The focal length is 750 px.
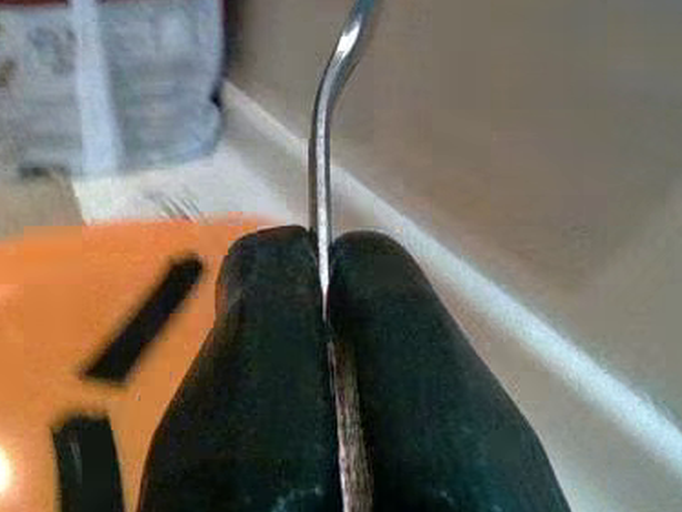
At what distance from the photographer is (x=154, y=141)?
15.30 inches

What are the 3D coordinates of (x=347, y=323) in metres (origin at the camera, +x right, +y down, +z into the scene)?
(0.000, 0.007, 0.078)

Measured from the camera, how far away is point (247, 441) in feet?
0.199

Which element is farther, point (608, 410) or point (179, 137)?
point (179, 137)

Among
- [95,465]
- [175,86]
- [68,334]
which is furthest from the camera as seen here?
[175,86]

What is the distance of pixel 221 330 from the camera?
76mm

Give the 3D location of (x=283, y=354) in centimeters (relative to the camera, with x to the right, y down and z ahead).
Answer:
(-0.5, 0.9, 6.9)

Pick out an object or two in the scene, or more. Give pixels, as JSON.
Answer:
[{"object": "slender silver metal fork", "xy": [347, 33]}]

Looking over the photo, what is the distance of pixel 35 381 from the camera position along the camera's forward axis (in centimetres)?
22.0

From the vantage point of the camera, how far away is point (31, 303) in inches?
10.01

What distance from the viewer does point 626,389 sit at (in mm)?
198

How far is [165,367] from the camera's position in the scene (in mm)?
234

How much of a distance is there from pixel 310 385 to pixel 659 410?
147 mm

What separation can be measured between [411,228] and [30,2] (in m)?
0.214

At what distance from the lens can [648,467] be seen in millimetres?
192

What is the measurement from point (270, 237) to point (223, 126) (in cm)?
34.1

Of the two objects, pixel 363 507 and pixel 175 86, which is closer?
pixel 363 507
